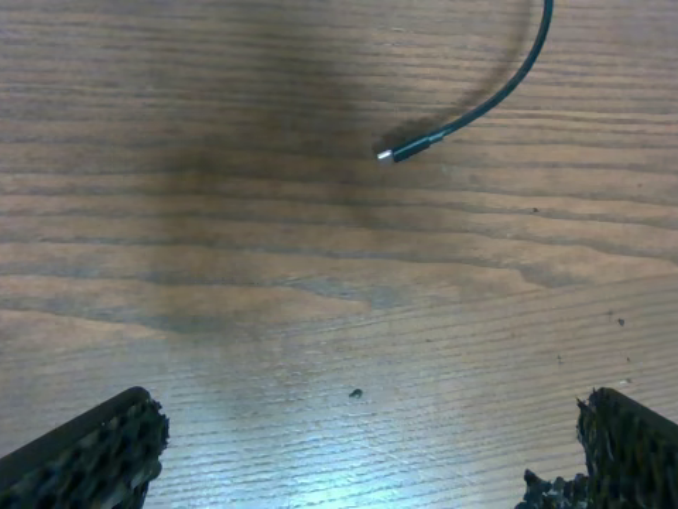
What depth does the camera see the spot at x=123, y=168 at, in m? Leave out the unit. 0.202
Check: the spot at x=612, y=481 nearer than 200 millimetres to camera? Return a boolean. true
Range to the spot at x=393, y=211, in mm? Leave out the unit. 217
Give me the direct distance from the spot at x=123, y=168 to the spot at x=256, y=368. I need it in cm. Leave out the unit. 10.2
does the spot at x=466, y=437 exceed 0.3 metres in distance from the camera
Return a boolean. false
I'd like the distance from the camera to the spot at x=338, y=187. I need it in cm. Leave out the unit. 21.4
